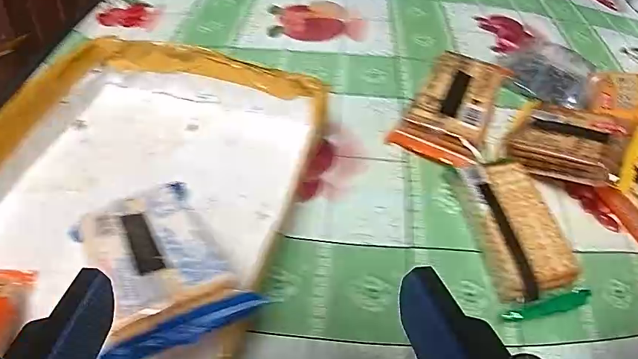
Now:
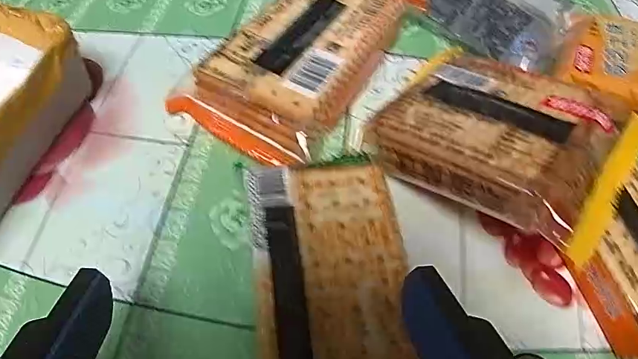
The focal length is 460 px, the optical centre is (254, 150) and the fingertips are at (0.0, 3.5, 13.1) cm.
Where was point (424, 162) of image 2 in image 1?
[540, 159]
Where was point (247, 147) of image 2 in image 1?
[444, 158]
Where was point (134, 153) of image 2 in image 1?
[374, 167]
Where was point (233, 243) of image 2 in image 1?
[452, 211]
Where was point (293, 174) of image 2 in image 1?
[482, 168]
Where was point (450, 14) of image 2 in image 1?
[527, 80]
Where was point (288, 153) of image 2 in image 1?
[468, 160]
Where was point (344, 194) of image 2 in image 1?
[509, 176]
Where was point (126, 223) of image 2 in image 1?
[386, 206]
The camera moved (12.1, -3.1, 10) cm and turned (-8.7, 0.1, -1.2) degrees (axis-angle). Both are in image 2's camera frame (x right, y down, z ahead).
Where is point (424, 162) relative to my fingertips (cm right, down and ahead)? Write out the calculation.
Match in image 1: (540, 159)
Lens distortion: too large to triangulate
Depth by eye ≈ 14.2 cm
Right of the camera ≈ 5.5 cm
Down from the camera ≈ 0.4 cm
From the fingertips = (right, down, depth) - fingertips = (5.5, 0.4, 14.2) - (0.0, 3.5, 13.1) = (5.5, -3.1, 1.1) cm
Would closing now pinch that exact spot? no
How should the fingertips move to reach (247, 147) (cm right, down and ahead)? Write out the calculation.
Match in image 1: (444, 158)
Lens distortion: too large to triangulate
Depth by eye ≈ 16.8 cm
Right of the camera = (x - centre x) × depth / focal length = (247 - 254) × 16.8 / 460 = -0.3 cm
Down from the camera = (y - centre y) × depth / focal length = (147 - 150) × 16.8 / 460 = -0.1 cm
From the fingertips = (right, down, depth) - fingertips = (-0.3, -0.1, 16.8) - (0.0, 3.5, 13.1) = (-0.3, -3.6, 3.7) cm
Would closing now pinch that exact spot? no
